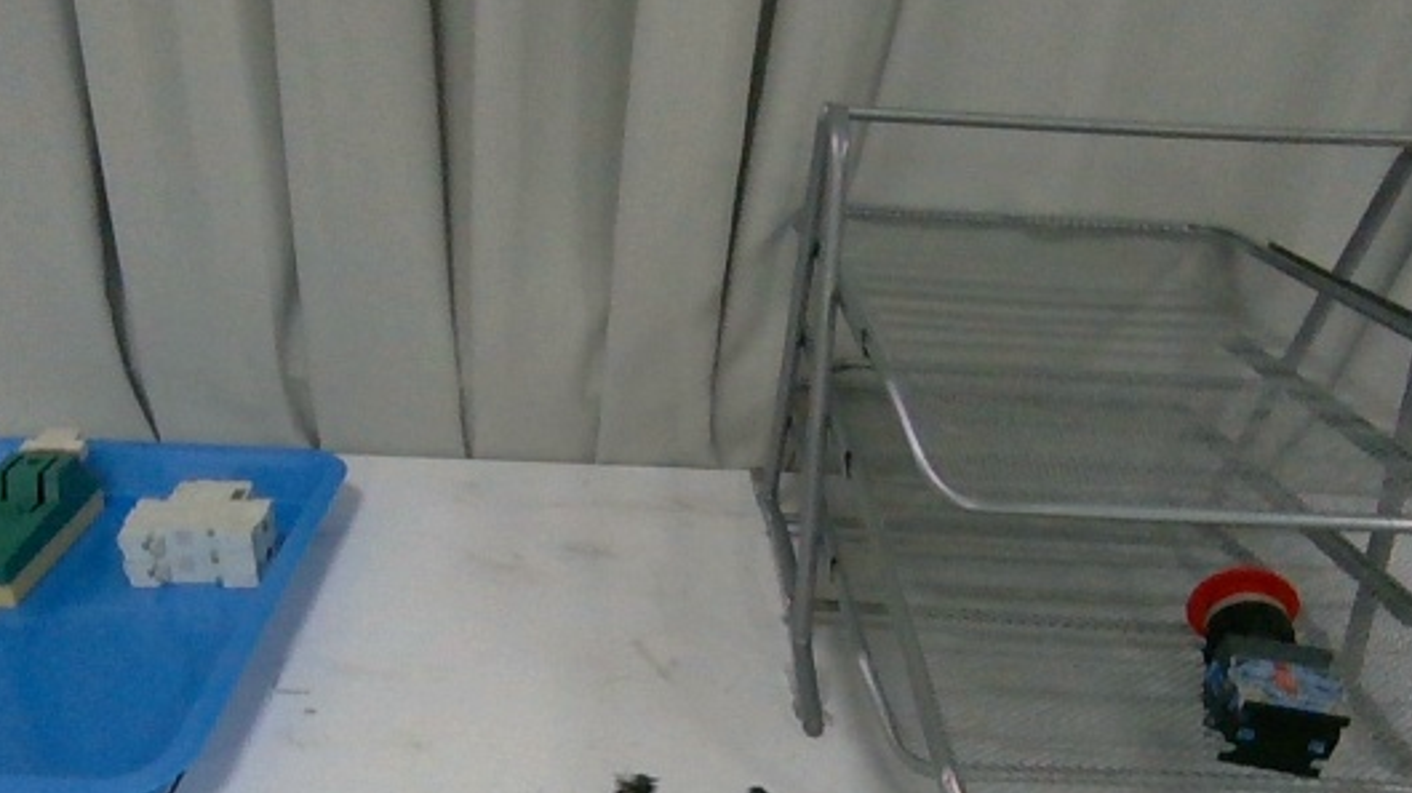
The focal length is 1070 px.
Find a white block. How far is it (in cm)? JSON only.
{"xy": [198, 535], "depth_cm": 59.2}
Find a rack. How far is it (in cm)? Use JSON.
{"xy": [810, 441], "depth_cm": 51.9}
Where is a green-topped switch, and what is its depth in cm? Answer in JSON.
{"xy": [20, 519], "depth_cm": 60.9}
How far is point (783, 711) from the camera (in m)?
0.524
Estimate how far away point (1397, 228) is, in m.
0.557
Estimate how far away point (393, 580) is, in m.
0.621
